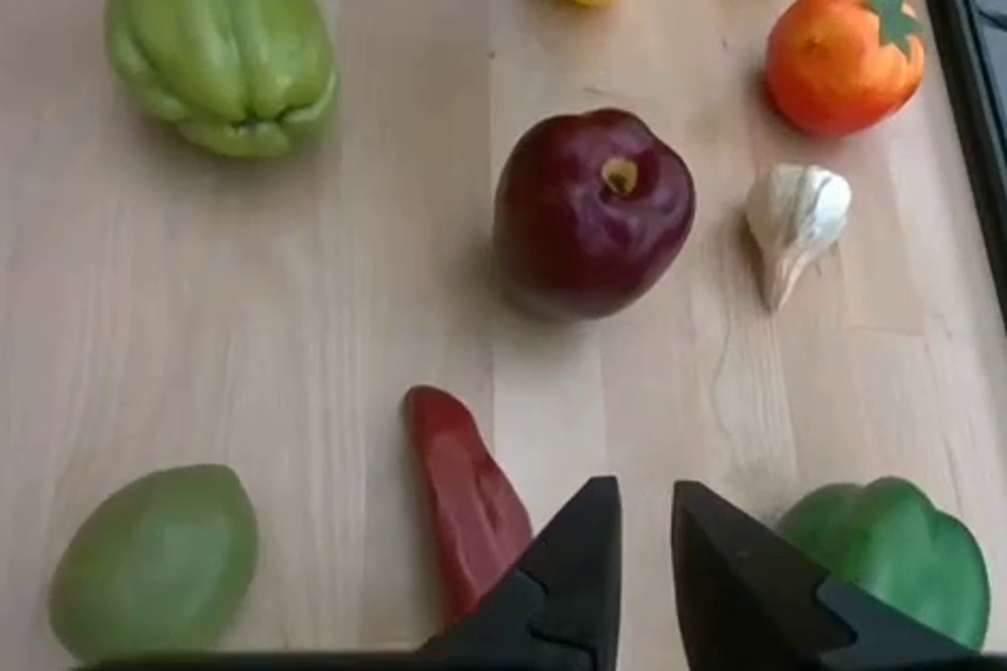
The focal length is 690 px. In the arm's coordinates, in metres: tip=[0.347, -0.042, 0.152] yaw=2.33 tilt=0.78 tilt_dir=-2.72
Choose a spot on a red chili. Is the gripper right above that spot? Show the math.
Red chili: pixel (467, 503)
Spot straight below the gripper: (477, 588)
Offset right in the picture ≈ -0.011 m
Offset up in the picture ≈ 0.025 m
Picture right, in the arm's axes = (cos(yaw), sin(yaw)) = (cos(2.33), sin(2.33)) = (-0.688, 0.725)
Picture up, in the arm's axes = (-sin(yaw), cos(yaw)) = (-0.725, -0.688)
Move = offset right × picture right + offset up × picture up = -0.011 × (-0.688, 0.725) + 0.025 × (-0.725, -0.688) = (-0.011, -0.025) m
New position = tip + move = (0.347, -0.042) + (-0.011, -0.025) = (0.336, -0.067) m
Length of the move = √((-0.011)² + (-0.025)²) = 0.027 m
Lined up (within 0.02 m)? 0.027 ≥ 0.02, so no
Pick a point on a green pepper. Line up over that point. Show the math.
Green pepper: pixel (888, 558)
Spot straight below the gripper: (477, 588)
Offset right in the picture ≈ 0.131 m
Offset up in the picture ≈ 0.009 m
Picture right, in the arm's axes = (cos(yaw), sin(yaw)) = (cos(2.33), sin(2.33)) = (-0.688, 0.725)
Picture up, in the arm's axes = (-sin(yaw), cos(yaw)) = (-0.725, -0.688)
Move = offset right × picture right + offset up × picture up = 0.131 × (-0.688, 0.725) + 0.009 × (-0.725, -0.688) = (-0.097, 0.089) m
New position = tip + move = (0.347, -0.042) + (-0.097, 0.089) = (0.250, 0.047) m
Length of the move = √((-0.097)² + 0.089²) = 0.132 m
Lined up before moving (within 0.02 m)? 0.132 ≥ 0.02, so no
